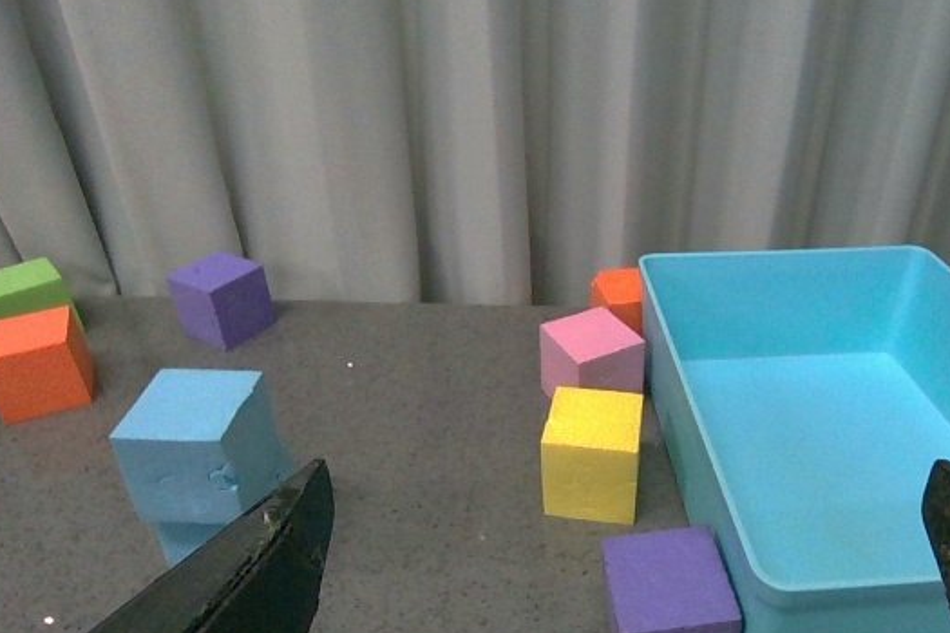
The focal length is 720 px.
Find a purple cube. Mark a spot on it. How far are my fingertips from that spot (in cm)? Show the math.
Where the fingertips would meet: pixel (611, 479), depth ≈ 10.0 cm
Purple cube: pixel (675, 617), depth ≈ 33.6 cm
Ahead = object depth - fingertip depth = 33.6 - 10.0 = 23.6 cm
Right of the fingertips ≈ 4.9 cm
Down from the fingertips ≈ 11.8 cm
Total distance = √(ahead² + right² + down²) = √(23.6² + 4.9² + 11.8²) = 26.8 cm
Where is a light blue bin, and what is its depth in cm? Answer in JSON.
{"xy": [817, 373], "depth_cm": 60.7}
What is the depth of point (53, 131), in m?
0.66
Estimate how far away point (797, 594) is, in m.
0.31
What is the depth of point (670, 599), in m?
0.34
